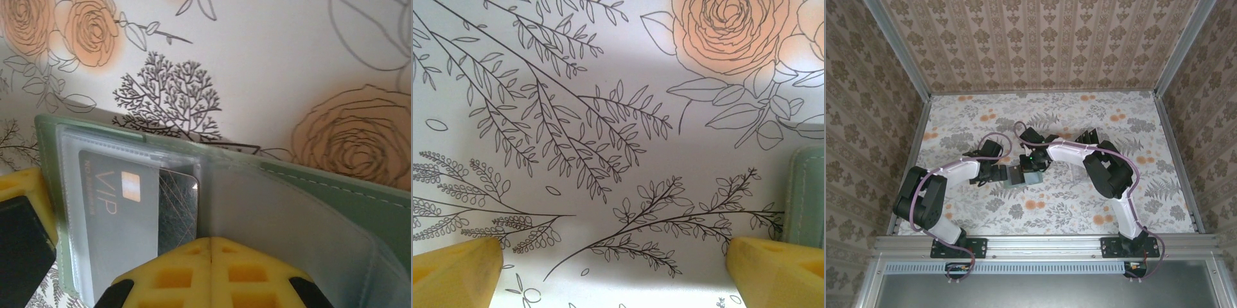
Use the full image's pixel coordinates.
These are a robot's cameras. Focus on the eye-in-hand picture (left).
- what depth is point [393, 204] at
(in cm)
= 6.8
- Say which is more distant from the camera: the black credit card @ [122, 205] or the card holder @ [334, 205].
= black credit card
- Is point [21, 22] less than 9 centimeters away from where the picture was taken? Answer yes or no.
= No.
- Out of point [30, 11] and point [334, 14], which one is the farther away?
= point [30, 11]
